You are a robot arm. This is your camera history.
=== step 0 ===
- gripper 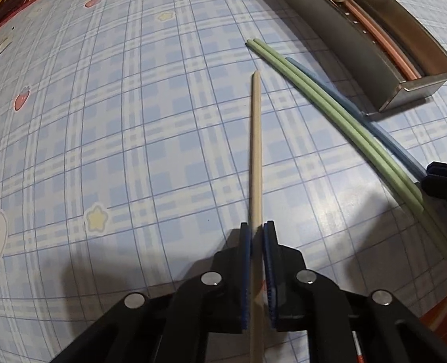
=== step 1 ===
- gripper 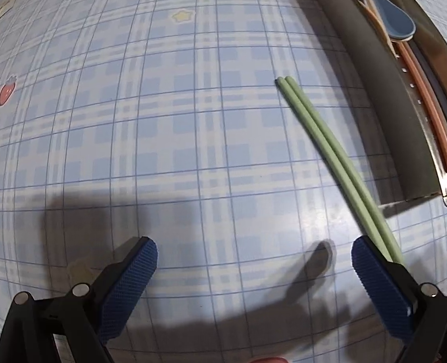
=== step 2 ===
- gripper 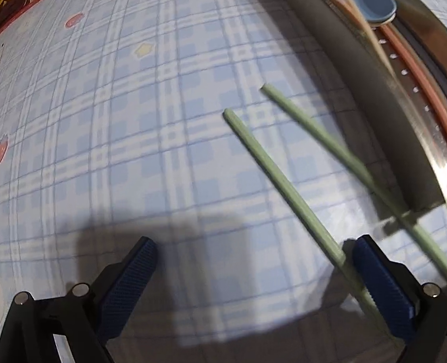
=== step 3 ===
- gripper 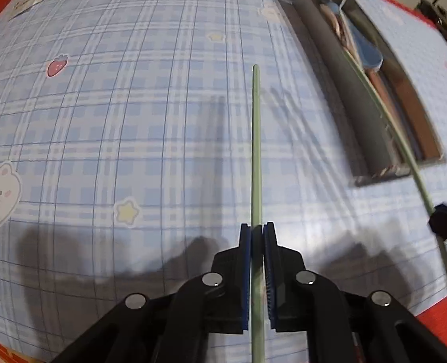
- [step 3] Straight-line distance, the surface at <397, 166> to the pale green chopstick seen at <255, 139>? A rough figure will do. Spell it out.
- twelve centimetres
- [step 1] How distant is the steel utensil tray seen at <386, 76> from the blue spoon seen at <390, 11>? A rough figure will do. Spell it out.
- ten centimetres
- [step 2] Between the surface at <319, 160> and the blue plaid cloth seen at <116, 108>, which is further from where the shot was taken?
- the blue plaid cloth seen at <116, 108>
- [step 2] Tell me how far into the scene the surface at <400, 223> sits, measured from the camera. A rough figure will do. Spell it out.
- ten centimetres
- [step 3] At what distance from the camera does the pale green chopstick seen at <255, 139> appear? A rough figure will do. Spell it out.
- fourteen centimetres
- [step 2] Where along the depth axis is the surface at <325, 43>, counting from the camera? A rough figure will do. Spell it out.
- thirteen centimetres
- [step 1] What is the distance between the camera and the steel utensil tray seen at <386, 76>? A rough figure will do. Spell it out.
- eleven centimetres
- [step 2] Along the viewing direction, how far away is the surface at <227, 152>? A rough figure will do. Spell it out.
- thirteen centimetres
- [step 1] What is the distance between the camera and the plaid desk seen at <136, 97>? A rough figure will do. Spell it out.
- fourteen centimetres
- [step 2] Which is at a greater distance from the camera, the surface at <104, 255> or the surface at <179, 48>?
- the surface at <179, 48>
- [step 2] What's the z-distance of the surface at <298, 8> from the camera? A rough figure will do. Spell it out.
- fourteen centimetres
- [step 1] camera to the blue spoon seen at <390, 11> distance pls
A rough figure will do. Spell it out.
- fourteen centimetres
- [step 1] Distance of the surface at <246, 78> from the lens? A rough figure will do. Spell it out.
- fourteen centimetres
